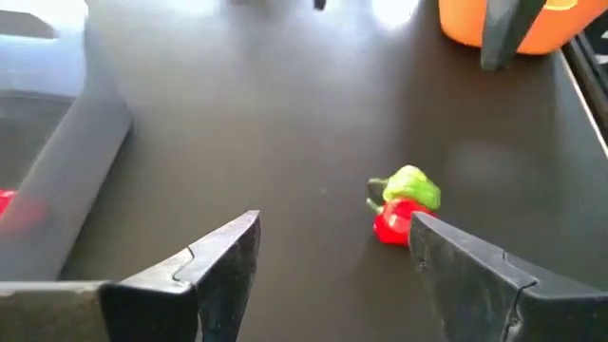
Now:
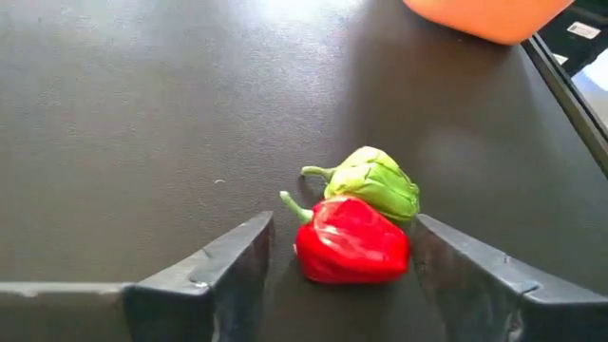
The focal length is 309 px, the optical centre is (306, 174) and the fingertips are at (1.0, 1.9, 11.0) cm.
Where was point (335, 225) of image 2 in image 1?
[397, 214]
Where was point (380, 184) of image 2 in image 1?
[414, 190]
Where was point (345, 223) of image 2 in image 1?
[402, 212]
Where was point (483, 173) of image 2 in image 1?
[499, 176]
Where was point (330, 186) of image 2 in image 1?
[385, 191]
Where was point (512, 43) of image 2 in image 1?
[545, 52]
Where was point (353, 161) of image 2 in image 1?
[398, 176]
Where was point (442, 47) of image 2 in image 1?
[474, 67]
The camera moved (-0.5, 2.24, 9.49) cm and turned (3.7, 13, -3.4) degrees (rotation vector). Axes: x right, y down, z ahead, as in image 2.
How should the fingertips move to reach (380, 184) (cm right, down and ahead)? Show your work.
Match in image 1: (414, 190)
Lens distortion: small
With the camera's turn undone = (414, 190) rotated by (-3.7, -13, 3.4) degrees = (339, 213)
Parallax in x = 339 - 380 = -41 px
Pixels from centre = 339 - 306 = 33 px
Depth = (focal length * move right - pixels from centre * move ahead) / parallax = (309 * (-0.5) - 33 * 9.49) / (-41) = (-154.5 - 313.17) / (-41) = -467.67 / (-41) = 11.4 cm
Right of the camera = (x - centre x) * depth / focal length = (380 - 306) * 11.4 / 309 = 2.7 cm
Down from the camera = (y - centre y) * depth / focal length = (184 - 174) * 11.4 / 309 = 0.4 cm
From the fingertips = (right, down, depth) - fingertips = (2.7, 0.4, 11.4) - (1.0, 1.9, 11.0) = (1.7, -1.5, 0.4) cm
Between the fingers? maybe
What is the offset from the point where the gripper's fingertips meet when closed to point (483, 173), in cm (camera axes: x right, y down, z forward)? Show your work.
Match in image 1: (499, 176)
Lens distortion: small
With the camera's turn undone = (499, 176) rotated by (-3.7, -13, 3.4) degrees = (412, 203)
Parallax in x = 412 - 483 = -71 px
Pixels from centre = 412 - 306 = 106 px
Depth = (focal length * move right - pixels from centre * move ahead) / parallax = (309 * (-0.5) - 106 * 9.49) / (-71) = (-154.5 - 1005.94) / (-71) = -1160.44 / (-71) = 16.3 cm
Right of the camera = (x - centre x) * depth / focal length = (483 - 306) * 16.3 / 309 = 9.3 cm
Down from the camera = (y - centre y) * depth / focal length = (173 - 174) * 16.3 / 309 = -0.1 cm
From the fingertips = (right, down, depth) - fingertips = (9.3, -0.1, 16.3) - (1.0, 1.9, 11.0) = (8.3, -2.0, 5.3) cm
Between the fingers? no
